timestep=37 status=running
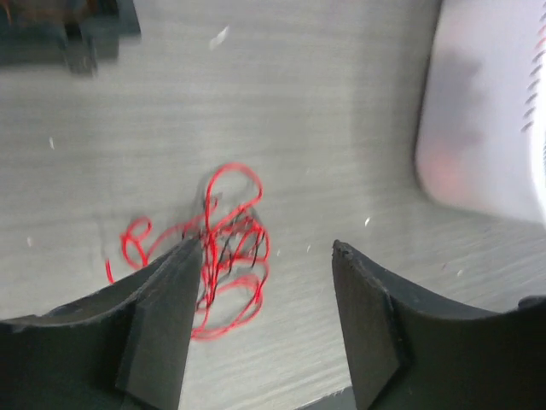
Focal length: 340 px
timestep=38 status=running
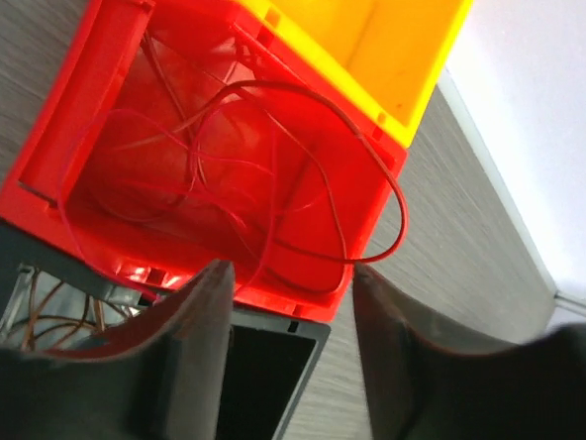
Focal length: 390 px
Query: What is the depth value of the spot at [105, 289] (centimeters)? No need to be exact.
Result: Estimated at 15cm.
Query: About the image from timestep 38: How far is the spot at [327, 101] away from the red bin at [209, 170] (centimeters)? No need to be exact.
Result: Close to 10cm.
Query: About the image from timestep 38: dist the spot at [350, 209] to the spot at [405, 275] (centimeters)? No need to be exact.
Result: That's roughly 21cm.
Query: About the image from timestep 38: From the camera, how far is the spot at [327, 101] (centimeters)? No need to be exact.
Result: Maybe 18cm.
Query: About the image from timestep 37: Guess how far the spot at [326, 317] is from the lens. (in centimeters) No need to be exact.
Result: I'd estimate 36cm.
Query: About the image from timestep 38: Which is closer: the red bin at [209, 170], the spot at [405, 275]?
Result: Should be the red bin at [209, 170].
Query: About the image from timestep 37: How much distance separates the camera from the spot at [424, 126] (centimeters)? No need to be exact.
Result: It's roughly 38cm from the lens.
